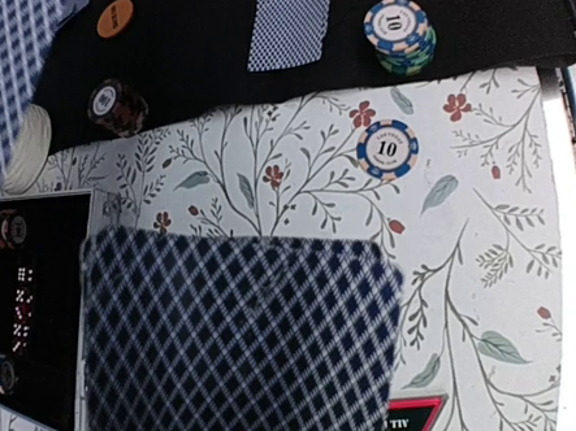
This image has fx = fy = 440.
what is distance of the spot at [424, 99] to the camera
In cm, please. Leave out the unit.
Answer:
27.3
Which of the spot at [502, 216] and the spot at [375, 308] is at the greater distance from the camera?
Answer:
spot at [502, 216]
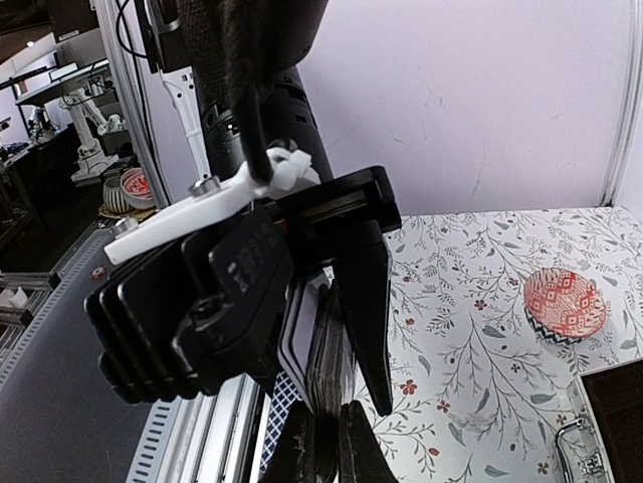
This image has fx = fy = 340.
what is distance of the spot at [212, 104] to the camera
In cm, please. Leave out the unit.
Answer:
14.3
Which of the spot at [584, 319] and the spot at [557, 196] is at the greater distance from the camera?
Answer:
spot at [557, 196]
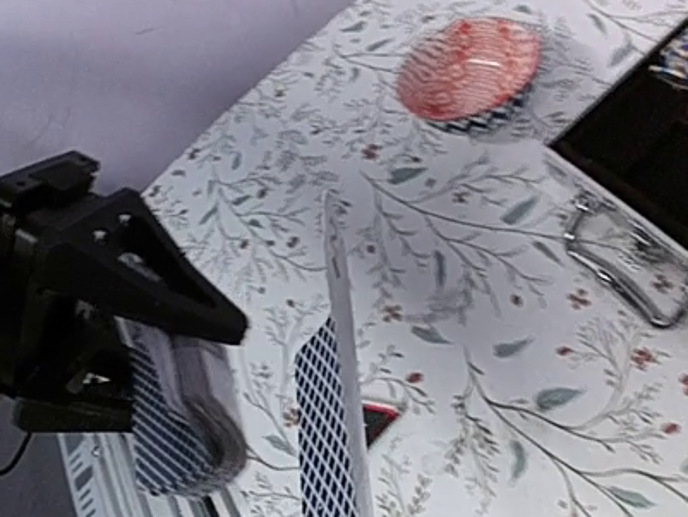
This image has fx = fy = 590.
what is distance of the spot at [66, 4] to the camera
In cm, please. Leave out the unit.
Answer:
56.9
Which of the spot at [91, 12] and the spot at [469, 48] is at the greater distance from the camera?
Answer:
spot at [91, 12]
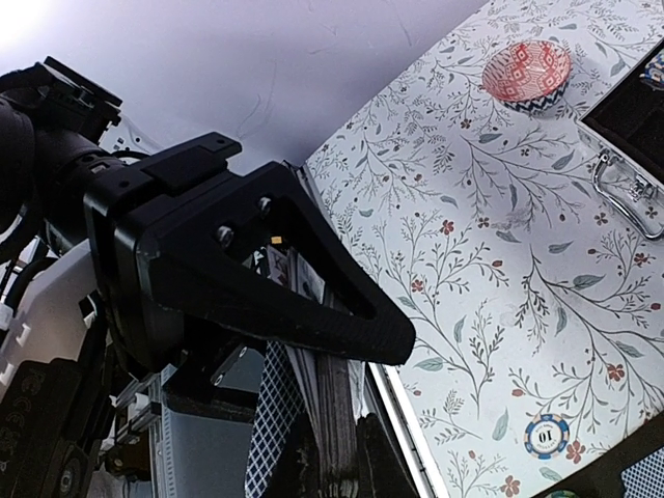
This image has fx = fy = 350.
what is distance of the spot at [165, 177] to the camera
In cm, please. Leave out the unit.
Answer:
9.7
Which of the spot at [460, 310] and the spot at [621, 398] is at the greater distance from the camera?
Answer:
spot at [460, 310]
